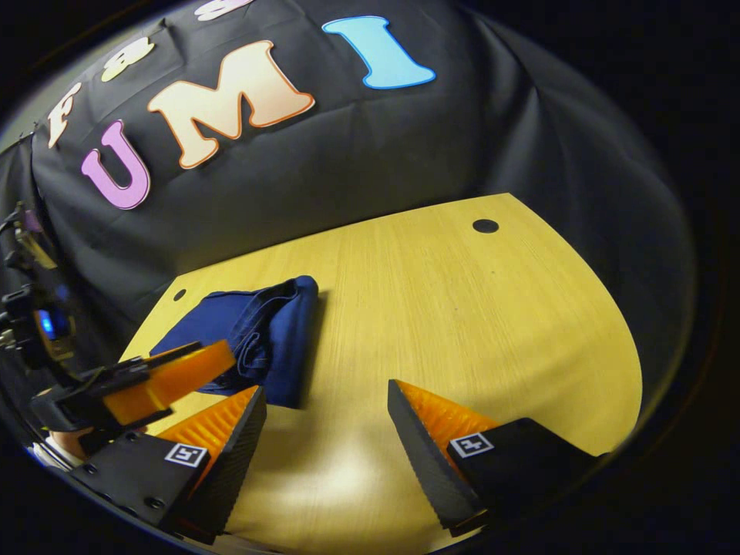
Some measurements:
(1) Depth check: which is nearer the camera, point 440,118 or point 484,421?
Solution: point 484,421
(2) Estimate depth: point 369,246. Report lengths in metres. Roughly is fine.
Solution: ~0.53 meters
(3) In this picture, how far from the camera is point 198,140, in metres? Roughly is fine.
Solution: ~0.41 meters
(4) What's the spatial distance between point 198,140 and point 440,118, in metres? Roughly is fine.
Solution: ~0.59 meters
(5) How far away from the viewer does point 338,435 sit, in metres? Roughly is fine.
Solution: ~0.24 meters
